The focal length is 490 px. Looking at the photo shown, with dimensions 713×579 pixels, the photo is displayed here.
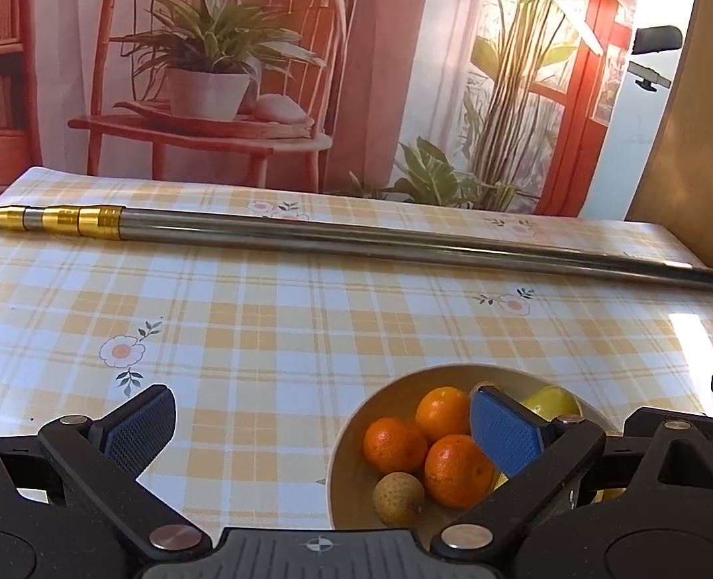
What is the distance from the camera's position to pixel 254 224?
41.8 cm

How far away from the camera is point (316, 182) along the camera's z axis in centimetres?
85.6

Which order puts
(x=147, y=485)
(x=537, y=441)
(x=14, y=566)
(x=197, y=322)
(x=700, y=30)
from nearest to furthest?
(x=14, y=566) → (x=537, y=441) → (x=147, y=485) → (x=197, y=322) → (x=700, y=30)

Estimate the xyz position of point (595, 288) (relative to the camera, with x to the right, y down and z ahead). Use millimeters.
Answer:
(249, 1, 474)

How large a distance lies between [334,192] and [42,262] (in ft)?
1.901

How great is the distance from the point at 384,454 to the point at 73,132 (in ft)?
2.651

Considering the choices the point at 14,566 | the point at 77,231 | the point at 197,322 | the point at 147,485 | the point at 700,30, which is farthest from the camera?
the point at 700,30

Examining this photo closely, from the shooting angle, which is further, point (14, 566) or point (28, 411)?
point (28, 411)

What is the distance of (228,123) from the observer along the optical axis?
77.6cm

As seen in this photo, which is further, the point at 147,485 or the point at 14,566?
the point at 147,485

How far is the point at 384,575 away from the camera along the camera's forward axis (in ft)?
0.179

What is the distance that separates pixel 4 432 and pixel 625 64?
982mm

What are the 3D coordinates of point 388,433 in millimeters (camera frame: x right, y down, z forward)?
(18, 75, 252)

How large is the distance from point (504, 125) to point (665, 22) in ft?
1.557

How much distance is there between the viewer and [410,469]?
0.245 m

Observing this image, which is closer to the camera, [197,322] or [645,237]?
[197,322]

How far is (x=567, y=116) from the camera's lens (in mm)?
787

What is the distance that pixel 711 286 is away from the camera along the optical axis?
0.516 meters

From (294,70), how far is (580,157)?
1.755ft

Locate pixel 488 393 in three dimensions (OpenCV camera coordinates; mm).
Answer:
(38, 30, 136)

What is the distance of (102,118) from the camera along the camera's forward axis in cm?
74.5

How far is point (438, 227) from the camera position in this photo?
1.744 feet

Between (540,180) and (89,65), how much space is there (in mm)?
822
